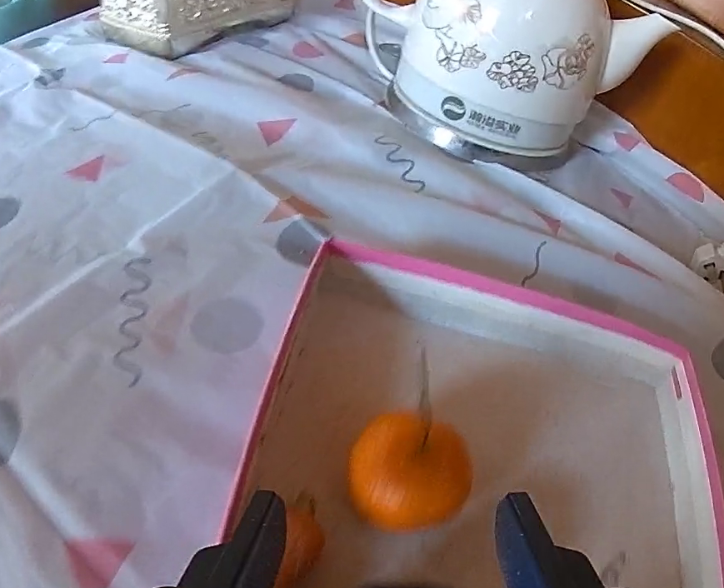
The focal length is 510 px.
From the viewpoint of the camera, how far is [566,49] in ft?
0.952

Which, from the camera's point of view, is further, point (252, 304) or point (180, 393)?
point (252, 304)

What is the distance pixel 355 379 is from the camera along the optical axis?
0.201 meters

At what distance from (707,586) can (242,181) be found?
296 mm

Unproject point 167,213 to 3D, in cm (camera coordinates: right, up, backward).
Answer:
(-10.1, 4.4, -25.2)

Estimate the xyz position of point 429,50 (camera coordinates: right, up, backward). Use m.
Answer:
(0.044, 0.171, -0.326)

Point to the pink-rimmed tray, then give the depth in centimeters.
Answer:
[714,480], 17.0 centimeters

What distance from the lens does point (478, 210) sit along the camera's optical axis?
292 mm

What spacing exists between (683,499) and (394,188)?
0.224 m

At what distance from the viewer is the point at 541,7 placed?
279 mm

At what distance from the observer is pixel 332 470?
0.173m

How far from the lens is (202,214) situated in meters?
0.254

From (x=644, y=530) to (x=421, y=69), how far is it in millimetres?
315

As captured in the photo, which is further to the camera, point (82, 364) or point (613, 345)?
point (613, 345)

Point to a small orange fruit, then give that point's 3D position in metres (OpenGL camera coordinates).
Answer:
(302, 542), at (-0.018, -0.072, -0.136)

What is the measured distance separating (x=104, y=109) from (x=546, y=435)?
0.347 metres

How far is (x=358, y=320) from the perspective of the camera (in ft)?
0.725

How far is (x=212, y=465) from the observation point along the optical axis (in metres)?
0.170

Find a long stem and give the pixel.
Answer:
[426, 412]

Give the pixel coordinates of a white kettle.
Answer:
(506, 55)

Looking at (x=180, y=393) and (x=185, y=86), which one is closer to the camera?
(x=180, y=393)
